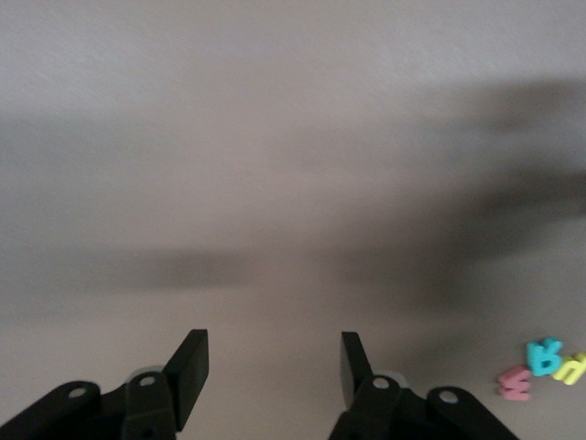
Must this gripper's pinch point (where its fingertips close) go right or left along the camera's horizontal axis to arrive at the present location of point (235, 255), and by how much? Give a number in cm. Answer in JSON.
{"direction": "left", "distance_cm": 3.5}

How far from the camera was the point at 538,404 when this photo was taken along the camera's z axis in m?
0.345

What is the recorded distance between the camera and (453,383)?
326mm

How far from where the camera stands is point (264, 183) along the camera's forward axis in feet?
0.823

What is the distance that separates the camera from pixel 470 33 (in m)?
0.232

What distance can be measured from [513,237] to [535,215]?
0.024 m

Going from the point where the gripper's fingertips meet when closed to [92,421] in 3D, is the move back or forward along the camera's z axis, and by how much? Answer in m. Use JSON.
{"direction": "back", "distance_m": 0.063}

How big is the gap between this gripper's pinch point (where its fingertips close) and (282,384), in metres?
0.163

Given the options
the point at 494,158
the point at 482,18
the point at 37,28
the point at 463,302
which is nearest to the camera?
the point at 37,28

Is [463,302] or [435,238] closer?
[435,238]

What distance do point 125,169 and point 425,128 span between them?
0.684 ft

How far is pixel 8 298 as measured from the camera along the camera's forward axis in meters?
0.259

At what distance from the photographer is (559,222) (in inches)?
11.16

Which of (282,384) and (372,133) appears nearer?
(372,133)

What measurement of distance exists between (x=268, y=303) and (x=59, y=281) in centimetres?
15.6

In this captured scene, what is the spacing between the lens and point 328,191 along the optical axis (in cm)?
25.7

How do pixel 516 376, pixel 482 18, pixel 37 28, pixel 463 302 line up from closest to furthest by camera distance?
pixel 37 28 < pixel 482 18 < pixel 463 302 < pixel 516 376

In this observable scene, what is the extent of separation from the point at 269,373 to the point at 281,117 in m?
0.209

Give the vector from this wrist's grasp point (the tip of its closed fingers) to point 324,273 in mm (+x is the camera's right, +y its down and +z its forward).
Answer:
(33, -23, 113)

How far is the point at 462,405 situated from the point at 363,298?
0.187 meters

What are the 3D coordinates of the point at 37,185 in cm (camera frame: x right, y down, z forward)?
(-17.4, -2.6, 23.6)

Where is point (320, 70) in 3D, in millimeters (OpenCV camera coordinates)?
(16, -100, 231)

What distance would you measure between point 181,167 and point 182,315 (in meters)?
0.117

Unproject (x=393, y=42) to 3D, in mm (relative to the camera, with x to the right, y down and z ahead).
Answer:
(63, -118, 230)

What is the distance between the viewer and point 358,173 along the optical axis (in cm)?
25.5

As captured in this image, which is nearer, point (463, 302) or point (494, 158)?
point (494, 158)

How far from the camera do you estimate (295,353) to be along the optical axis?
0.979 feet
